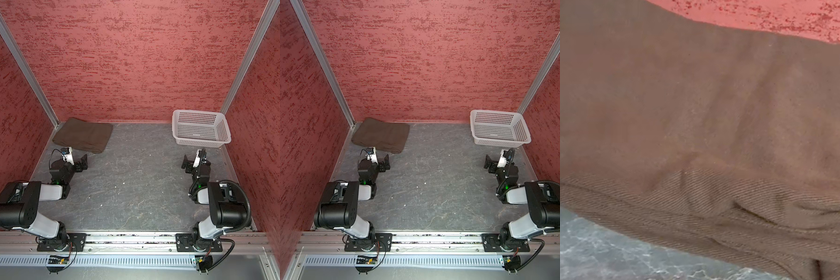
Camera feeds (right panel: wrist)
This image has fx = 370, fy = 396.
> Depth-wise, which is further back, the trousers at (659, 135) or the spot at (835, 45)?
The spot at (835, 45).
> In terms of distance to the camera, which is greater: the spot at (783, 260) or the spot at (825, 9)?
The spot at (825, 9).
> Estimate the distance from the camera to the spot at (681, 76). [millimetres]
319 mm.
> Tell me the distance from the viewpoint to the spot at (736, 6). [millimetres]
428 mm.
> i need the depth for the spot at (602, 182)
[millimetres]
223 mm.
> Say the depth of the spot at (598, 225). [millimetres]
245 mm.
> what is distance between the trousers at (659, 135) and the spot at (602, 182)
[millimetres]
56 mm.
